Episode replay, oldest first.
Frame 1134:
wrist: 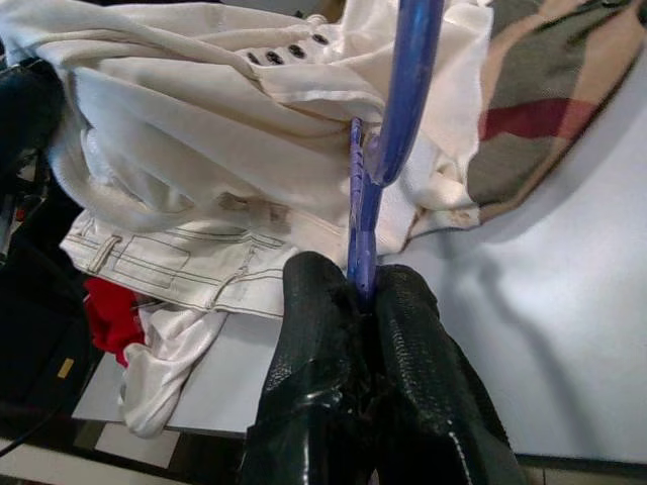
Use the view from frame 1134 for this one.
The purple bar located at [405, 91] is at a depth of 56mm.
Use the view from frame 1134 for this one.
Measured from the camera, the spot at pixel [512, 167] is 195mm away.
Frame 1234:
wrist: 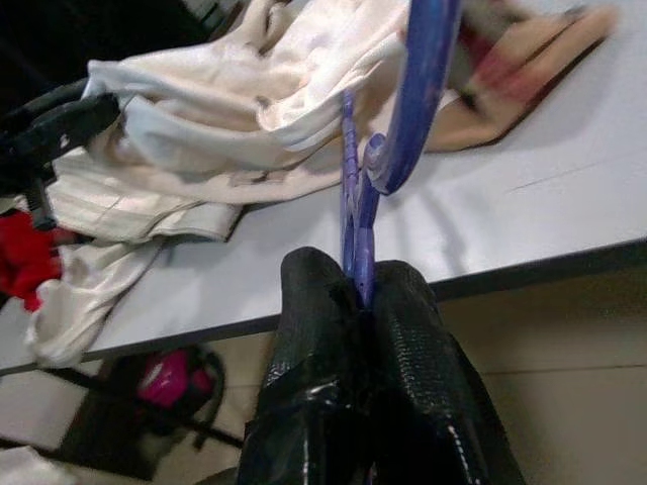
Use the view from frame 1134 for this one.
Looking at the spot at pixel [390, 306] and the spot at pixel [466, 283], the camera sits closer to the spot at pixel [390, 306].
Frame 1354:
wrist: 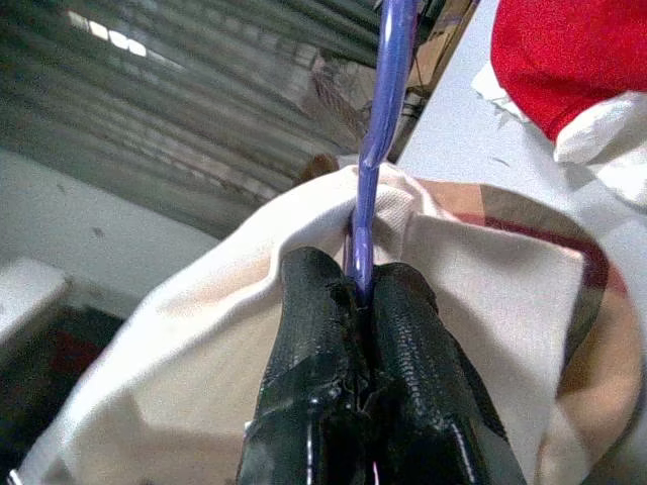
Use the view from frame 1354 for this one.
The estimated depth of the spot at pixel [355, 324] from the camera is 68mm.
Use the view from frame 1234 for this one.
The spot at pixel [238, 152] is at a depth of 284mm.
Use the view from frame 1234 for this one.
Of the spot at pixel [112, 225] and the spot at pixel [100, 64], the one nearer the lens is the spot at pixel [100, 64].
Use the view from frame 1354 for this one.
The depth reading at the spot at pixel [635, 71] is 172mm.
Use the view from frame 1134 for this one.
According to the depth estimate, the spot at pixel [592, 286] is 151mm from the camera.
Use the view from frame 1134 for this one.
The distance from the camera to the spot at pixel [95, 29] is 163mm.
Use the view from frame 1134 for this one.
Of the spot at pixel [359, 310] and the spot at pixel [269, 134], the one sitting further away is the spot at pixel [269, 134].
